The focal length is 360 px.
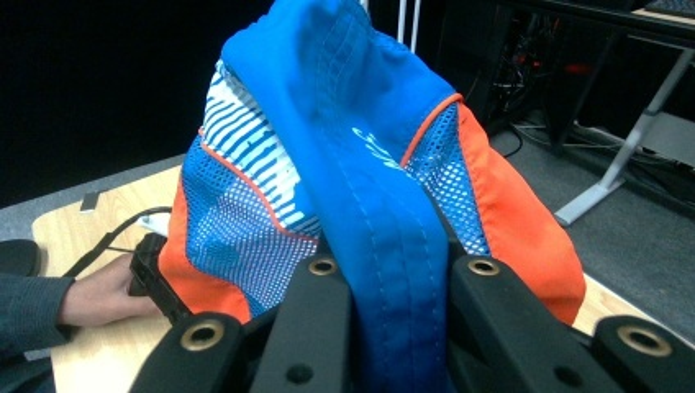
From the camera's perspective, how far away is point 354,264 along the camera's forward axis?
71mm

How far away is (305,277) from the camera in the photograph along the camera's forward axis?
0.234 ft

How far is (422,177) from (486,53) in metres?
1.619

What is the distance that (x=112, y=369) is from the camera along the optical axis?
0.394 m

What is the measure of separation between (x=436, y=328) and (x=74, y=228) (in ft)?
2.175

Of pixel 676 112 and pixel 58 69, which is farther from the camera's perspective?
pixel 676 112

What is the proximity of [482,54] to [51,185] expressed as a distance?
179.2cm

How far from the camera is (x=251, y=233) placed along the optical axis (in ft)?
0.336

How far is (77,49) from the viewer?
111.2cm

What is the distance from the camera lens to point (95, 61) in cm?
115.6

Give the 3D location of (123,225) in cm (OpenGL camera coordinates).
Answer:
(-25.6, -3.3, -40.6)

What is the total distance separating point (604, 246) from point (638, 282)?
0.540 ft

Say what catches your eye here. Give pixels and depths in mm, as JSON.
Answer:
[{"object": "blue fabric", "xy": [386, 271], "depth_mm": 72}]

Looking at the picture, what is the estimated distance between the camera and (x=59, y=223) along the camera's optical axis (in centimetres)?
56.8

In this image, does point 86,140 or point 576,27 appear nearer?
point 86,140

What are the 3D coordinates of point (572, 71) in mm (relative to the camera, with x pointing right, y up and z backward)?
(1002, 554, -1568)

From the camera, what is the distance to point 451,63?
1.666m

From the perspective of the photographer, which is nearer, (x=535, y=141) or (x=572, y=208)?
(x=572, y=208)
